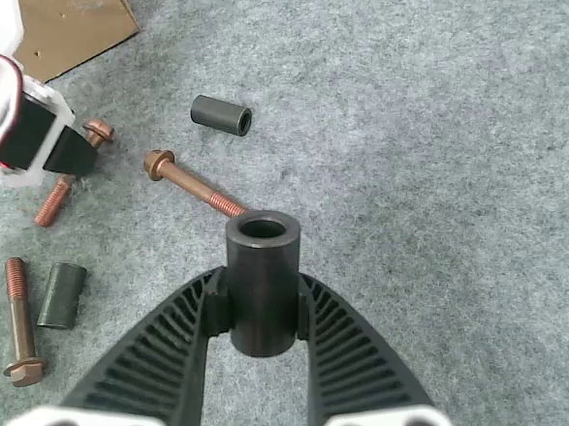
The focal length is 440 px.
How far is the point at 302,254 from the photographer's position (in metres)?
0.241

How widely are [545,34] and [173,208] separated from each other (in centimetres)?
25.2

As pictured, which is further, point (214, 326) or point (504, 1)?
point (504, 1)

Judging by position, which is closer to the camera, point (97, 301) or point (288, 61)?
point (97, 301)

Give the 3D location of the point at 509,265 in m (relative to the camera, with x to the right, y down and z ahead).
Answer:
(0.114, 0.027, 0.222)

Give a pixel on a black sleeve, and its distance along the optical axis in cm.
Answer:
(261, 255), 11.1 cm

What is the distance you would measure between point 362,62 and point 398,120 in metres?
0.049

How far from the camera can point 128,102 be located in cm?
30.0

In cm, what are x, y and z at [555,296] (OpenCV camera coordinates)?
(13.3, 4.1, 21.4)

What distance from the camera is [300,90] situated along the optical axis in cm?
28.0

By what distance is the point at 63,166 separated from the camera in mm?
222

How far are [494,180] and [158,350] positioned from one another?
0.208 metres

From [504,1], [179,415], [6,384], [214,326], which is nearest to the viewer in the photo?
[179,415]

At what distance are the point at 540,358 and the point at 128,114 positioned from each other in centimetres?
27.8

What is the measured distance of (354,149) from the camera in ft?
0.851

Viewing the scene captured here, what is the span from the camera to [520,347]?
0.208 meters

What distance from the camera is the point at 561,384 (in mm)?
200

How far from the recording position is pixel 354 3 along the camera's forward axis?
0.301 m
